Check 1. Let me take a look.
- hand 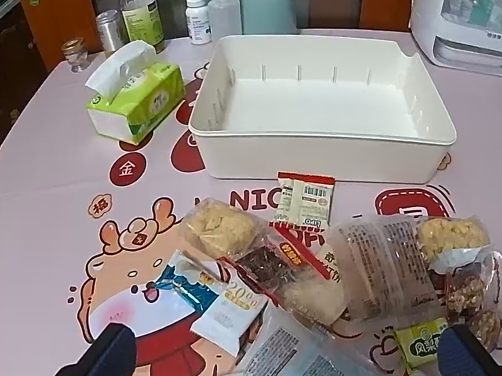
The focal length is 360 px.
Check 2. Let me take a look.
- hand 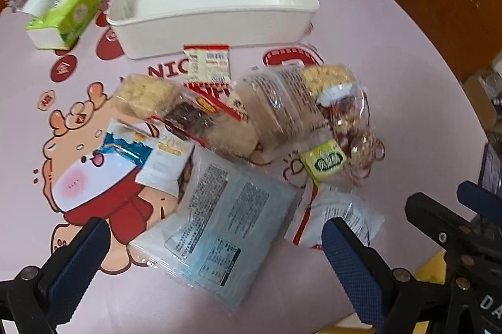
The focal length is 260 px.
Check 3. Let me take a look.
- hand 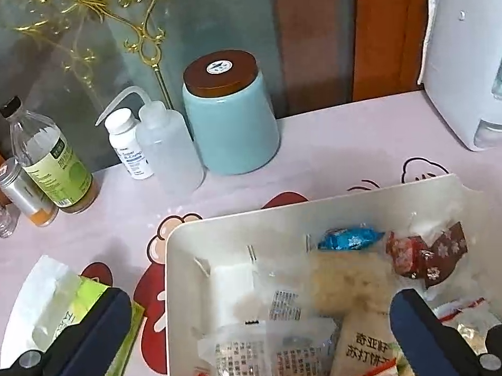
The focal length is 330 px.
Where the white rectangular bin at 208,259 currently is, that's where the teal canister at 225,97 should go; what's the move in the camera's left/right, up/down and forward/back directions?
left 1.8 centimeters, down 17.4 centimeters, back 0.2 centimeters

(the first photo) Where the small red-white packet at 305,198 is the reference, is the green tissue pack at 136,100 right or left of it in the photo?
left

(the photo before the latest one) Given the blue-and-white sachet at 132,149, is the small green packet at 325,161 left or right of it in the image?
right

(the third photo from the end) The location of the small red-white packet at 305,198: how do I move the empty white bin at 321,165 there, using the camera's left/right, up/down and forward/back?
left 2.0 centimeters, down 4.1 centimeters, back 0.6 centimeters

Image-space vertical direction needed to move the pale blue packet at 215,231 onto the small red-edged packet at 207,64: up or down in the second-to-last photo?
up

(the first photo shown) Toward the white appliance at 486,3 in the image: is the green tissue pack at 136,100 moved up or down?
up

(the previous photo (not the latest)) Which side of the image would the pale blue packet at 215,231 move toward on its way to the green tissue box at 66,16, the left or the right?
left

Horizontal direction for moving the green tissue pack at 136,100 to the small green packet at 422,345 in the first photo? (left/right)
right

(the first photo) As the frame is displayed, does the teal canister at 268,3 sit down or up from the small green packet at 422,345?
up

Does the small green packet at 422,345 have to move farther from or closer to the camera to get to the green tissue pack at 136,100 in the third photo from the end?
farther

